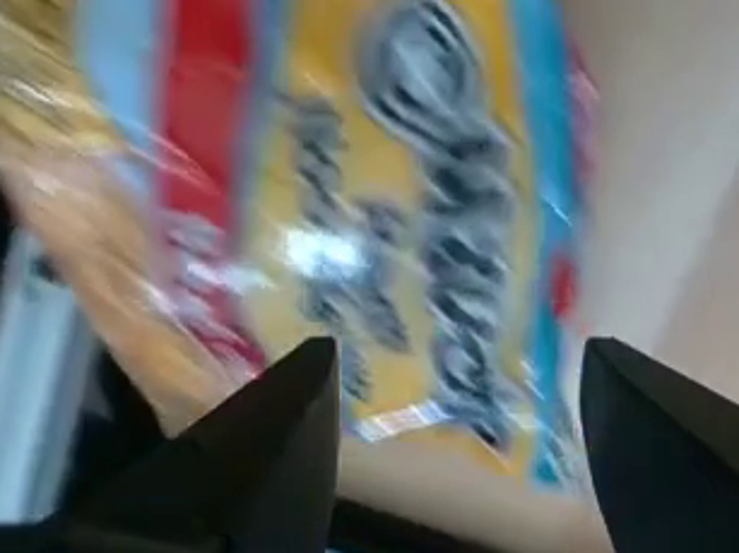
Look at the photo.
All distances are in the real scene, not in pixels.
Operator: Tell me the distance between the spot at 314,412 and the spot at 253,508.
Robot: 2.2 cm
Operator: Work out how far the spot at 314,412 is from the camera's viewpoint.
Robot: 8.7 cm
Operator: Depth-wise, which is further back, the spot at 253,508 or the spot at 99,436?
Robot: The spot at 99,436
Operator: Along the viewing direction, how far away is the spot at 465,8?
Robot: 9.4 cm
